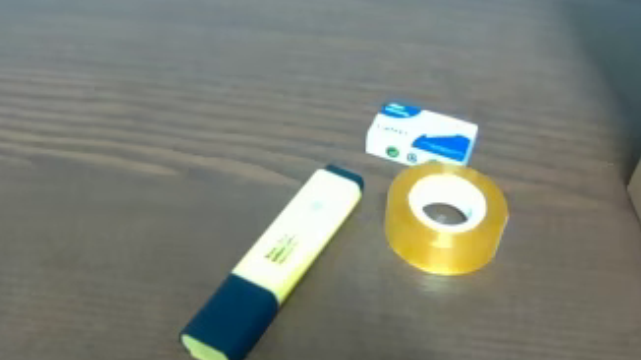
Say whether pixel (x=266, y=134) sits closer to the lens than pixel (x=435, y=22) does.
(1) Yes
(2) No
(1)
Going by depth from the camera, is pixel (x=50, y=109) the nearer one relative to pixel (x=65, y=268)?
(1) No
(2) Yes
(1)
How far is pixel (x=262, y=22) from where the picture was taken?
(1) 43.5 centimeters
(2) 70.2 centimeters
(1)
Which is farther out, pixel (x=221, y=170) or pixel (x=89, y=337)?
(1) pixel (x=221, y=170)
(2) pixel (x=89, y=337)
(1)
